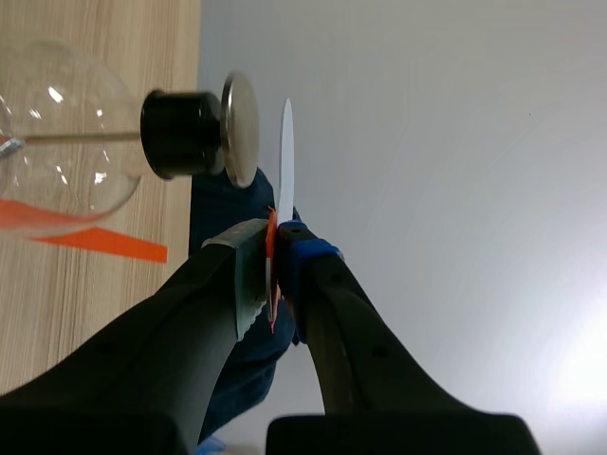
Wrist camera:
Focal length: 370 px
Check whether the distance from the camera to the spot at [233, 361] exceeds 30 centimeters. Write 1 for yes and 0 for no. 1
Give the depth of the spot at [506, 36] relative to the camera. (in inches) 30.0 inches
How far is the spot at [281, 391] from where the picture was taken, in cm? 152.7 centimeters
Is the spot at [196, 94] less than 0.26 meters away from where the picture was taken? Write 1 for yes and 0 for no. 1
